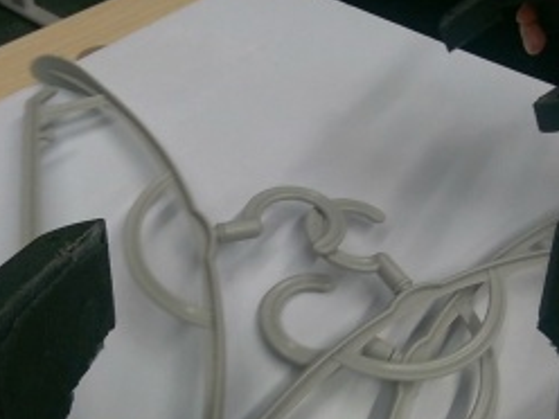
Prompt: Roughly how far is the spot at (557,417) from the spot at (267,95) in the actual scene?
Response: 12.7 inches

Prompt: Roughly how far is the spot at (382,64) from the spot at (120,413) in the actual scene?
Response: 15.8 inches

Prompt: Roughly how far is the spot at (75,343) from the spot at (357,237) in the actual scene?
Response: 10.9 inches

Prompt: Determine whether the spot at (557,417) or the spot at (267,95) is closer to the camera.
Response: the spot at (557,417)

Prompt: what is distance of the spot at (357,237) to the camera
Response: 13.4 inches

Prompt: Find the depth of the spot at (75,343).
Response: 3.1 inches

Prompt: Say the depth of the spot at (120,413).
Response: 9.6 inches

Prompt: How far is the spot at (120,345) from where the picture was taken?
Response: 10.6 inches

